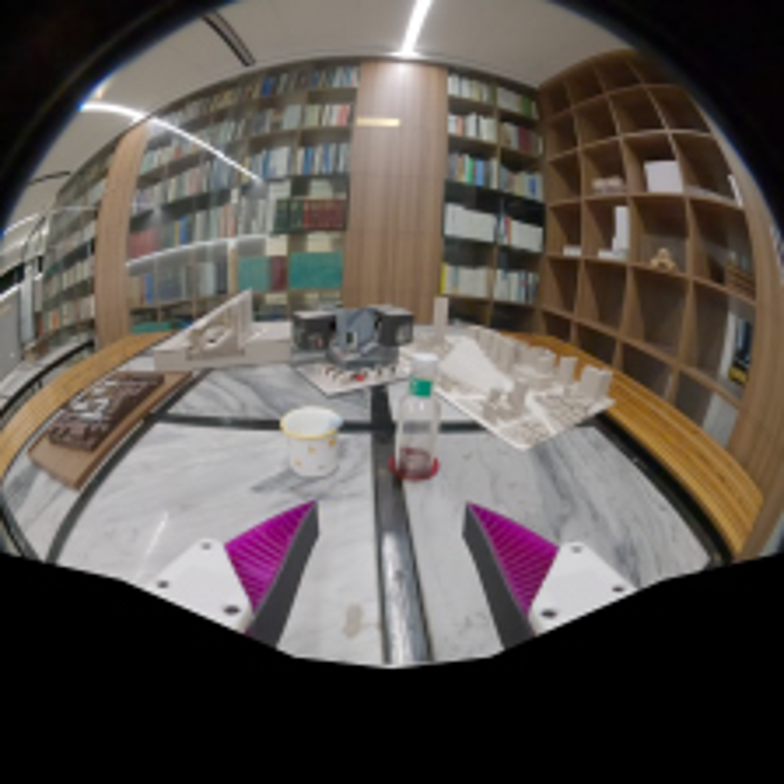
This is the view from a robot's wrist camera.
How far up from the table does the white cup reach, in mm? 94
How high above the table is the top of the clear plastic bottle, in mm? 205
